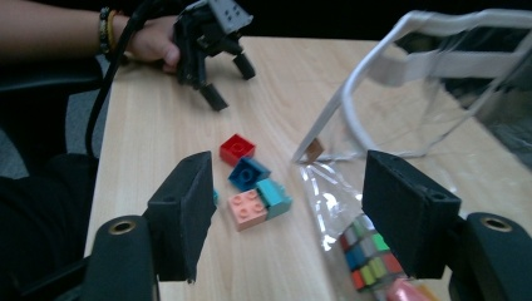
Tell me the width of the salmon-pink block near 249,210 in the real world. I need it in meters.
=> Probably around 0.032 meters.
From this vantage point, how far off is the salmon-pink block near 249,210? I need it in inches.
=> Roughly 10.8 inches.
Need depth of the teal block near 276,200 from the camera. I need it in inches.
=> I'd say 10.8 inches.
